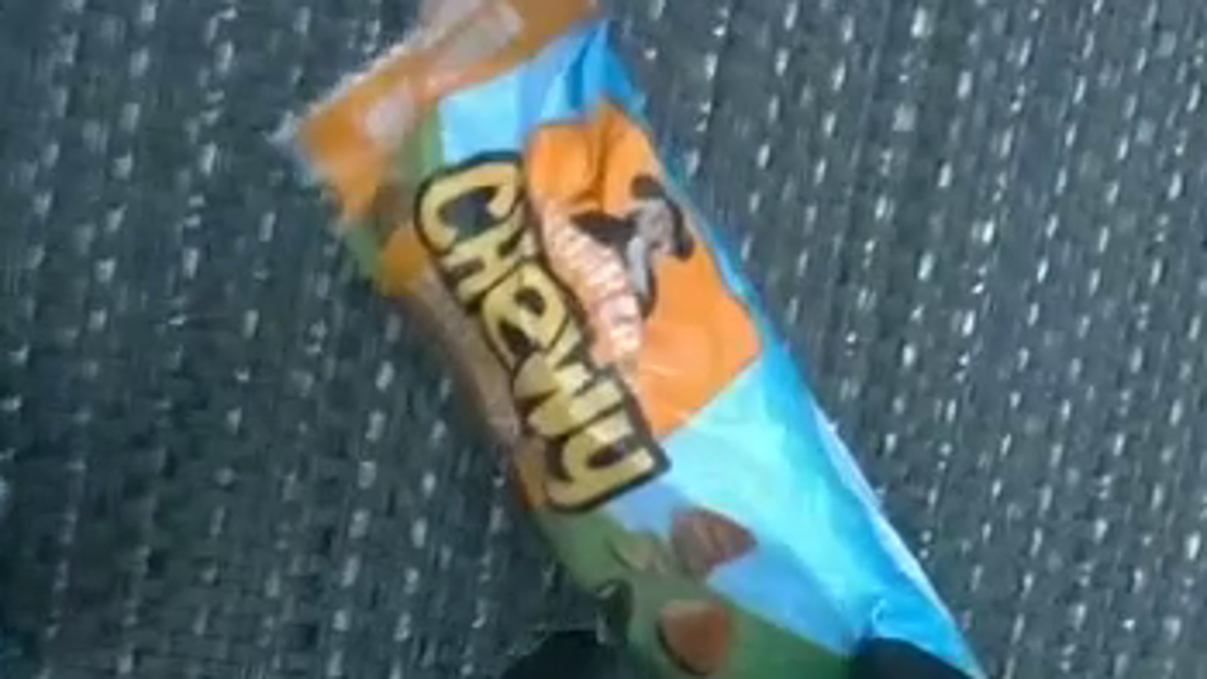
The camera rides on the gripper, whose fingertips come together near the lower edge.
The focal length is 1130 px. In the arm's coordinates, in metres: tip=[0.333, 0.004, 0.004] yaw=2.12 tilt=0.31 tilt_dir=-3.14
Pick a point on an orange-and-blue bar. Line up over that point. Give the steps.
Orange-and-blue bar: pixel (619, 494)
Spot straight below the gripper: (739, 673)
Gap right in the picture ≈ -0.012 m
Gap up in the picture ≈ 0.018 m
Picture right, in the arm's axes = (cos(yaw), sin(yaw)) = (cos(2.12), sin(2.12)) = (-0.522, 0.853)
Picture up, in the arm's axes = (-sin(yaw), cos(yaw)) = (-0.853, -0.522)
Move = gap right × picture right + gap up × picture up = -0.012 × (-0.522, 0.853) + 0.018 × (-0.853, -0.522) = (-0.009, -0.020) m
New position = tip + move = (0.333, 0.004) + (-0.009, -0.020) = (0.324, -0.016) m
Distance to move = √((-0.009)² + (-0.020)²) = 0.022 m
Lined up already (within 0.02 m)? 0.022 ≥ 0.02, so no
